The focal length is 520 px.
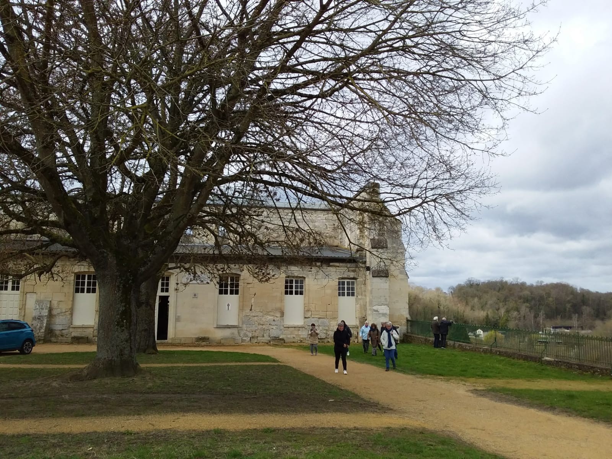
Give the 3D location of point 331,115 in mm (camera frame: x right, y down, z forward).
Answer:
(480, -2182, 9961)

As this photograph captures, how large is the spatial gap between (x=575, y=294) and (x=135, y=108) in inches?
2612

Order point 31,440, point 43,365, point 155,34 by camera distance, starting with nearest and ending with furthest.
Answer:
point 31,440, point 155,34, point 43,365

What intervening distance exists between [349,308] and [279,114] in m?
22.6

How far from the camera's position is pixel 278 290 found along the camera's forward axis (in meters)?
29.5

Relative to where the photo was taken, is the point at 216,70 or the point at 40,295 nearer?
the point at 216,70

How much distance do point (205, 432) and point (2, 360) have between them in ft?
47.0

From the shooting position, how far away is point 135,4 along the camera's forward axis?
8680 mm

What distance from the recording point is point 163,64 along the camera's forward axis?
9062mm

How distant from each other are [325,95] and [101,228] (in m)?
5.95

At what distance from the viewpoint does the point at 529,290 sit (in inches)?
2689

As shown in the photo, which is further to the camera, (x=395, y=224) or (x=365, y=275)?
(x=365, y=275)

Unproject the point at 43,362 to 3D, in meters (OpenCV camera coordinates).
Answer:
(-8.72, 4.42, 17.23)

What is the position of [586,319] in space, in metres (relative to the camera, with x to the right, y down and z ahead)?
(28.53, 9.13, 52.91)

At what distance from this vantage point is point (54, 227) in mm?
12844

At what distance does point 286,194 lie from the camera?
38.8 feet

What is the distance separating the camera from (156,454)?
6320 mm

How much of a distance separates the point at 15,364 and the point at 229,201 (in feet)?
32.8

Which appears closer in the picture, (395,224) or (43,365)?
(395,224)

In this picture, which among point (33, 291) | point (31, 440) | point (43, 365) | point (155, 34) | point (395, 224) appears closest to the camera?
point (31, 440)

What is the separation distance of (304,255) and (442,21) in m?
7.38

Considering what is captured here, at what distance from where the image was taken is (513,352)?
21.0 m

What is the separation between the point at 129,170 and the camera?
38.5 ft
